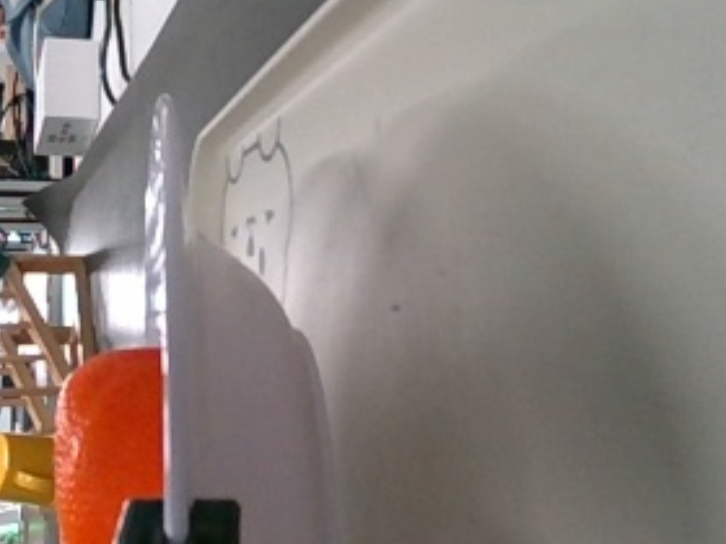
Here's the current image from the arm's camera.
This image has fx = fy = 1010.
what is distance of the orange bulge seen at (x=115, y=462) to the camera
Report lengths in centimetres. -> 21.6 cm.
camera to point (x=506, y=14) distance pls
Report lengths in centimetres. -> 19.9 cm.
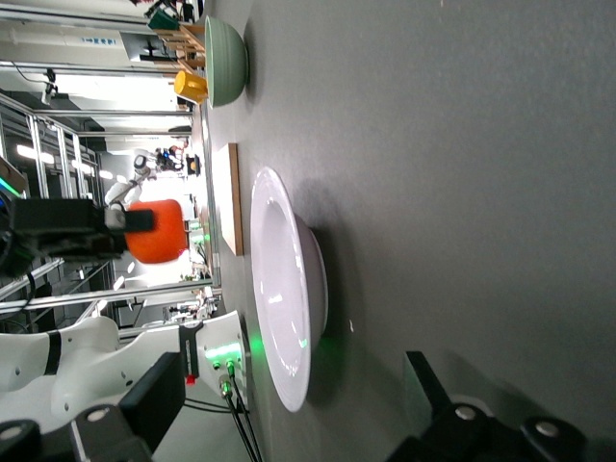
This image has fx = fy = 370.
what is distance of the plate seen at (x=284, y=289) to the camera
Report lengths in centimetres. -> 38.8 cm.
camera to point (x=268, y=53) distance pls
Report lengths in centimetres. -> 44.0 cm.
